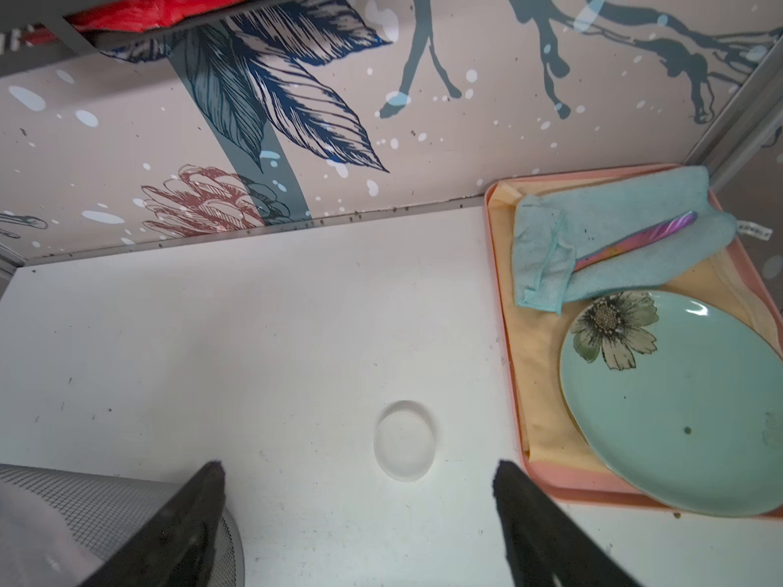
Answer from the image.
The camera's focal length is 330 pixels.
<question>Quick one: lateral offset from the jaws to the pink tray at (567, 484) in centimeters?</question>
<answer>right 20.3cm</answer>
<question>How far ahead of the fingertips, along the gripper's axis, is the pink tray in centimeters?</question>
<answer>14.6cm</answer>
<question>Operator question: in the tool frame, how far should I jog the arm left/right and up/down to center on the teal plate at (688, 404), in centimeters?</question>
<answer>right 32.1cm and down 14.8cm</answer>
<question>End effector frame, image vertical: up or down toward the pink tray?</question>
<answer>down</answer>
